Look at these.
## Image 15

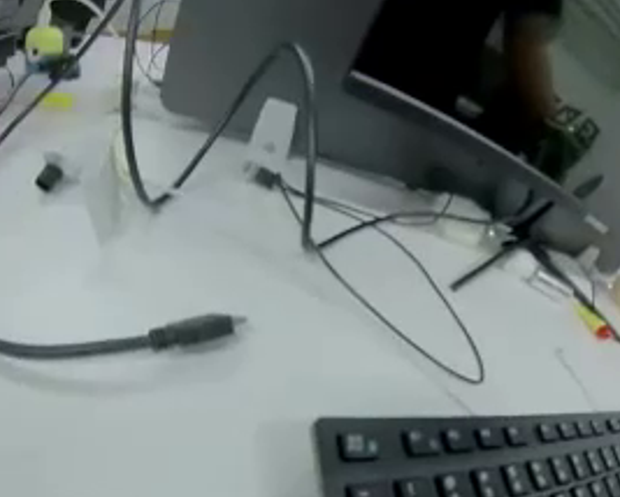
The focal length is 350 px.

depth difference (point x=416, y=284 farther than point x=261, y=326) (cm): 8.6
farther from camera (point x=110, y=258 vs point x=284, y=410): point x=110, y=258
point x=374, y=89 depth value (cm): 26.8
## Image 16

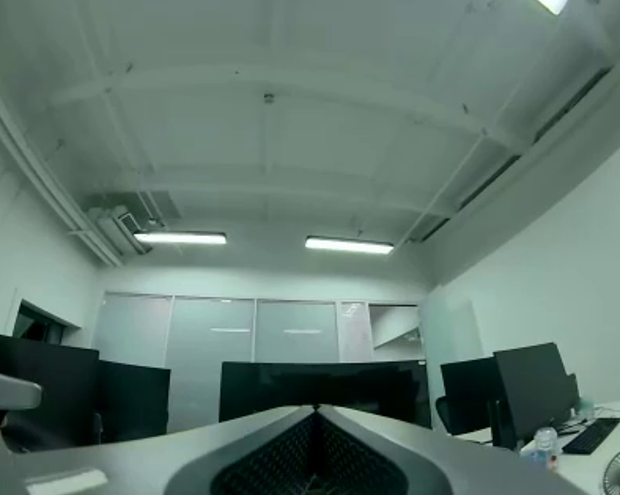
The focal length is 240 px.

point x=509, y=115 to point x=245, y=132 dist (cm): 283.4
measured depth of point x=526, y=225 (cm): 212.9
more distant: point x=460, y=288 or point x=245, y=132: point x=460, y=288
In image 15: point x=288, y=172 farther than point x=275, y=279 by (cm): 14.9
